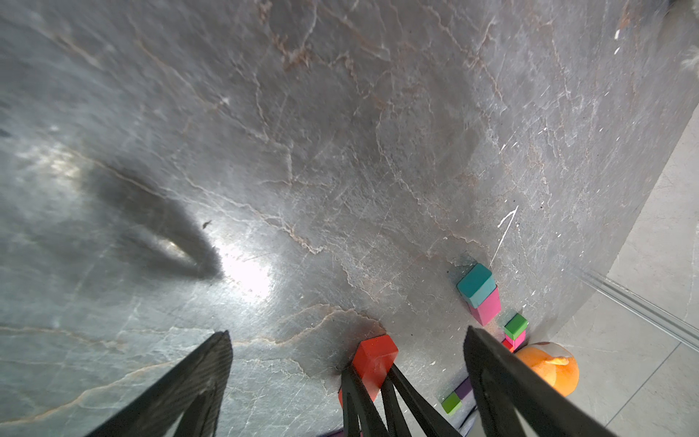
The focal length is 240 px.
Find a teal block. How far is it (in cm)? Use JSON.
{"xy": [477, 286], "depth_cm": 21.4}
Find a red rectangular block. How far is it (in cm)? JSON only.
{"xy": [377, 351], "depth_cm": 18.1}
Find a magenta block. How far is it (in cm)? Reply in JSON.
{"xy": [486, 311], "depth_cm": 24.8}
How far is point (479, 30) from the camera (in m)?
0.11
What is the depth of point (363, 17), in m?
0.09
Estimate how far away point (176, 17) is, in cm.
6.4
